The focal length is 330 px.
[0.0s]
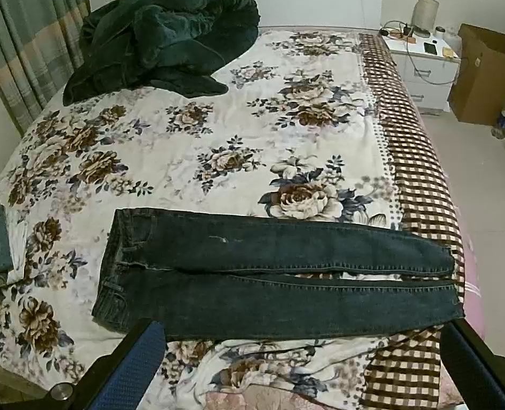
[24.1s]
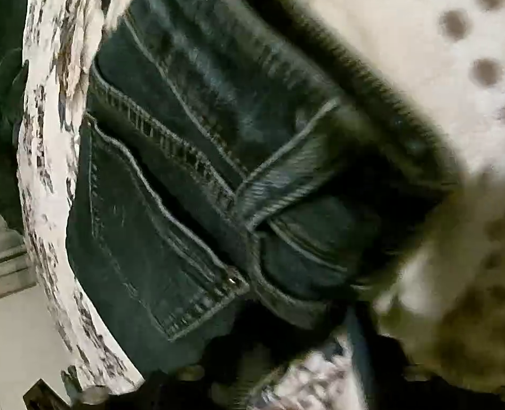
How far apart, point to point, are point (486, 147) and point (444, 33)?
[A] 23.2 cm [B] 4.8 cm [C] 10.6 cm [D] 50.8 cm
B
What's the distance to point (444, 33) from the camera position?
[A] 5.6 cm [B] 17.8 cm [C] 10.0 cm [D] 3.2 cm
C
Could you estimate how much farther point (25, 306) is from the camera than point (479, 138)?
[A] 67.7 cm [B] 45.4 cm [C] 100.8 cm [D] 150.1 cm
D
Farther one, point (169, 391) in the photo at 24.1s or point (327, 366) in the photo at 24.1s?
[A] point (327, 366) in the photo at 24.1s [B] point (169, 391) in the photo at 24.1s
A
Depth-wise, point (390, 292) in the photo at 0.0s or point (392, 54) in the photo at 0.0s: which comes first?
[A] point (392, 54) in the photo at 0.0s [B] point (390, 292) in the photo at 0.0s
B
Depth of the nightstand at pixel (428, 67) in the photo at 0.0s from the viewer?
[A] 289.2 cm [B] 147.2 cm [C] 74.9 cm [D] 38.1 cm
B
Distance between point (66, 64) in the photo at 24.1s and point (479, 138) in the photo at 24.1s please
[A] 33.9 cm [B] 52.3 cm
B
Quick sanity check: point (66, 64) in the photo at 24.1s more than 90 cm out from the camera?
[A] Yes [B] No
B
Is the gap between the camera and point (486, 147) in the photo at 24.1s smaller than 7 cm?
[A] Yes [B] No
B
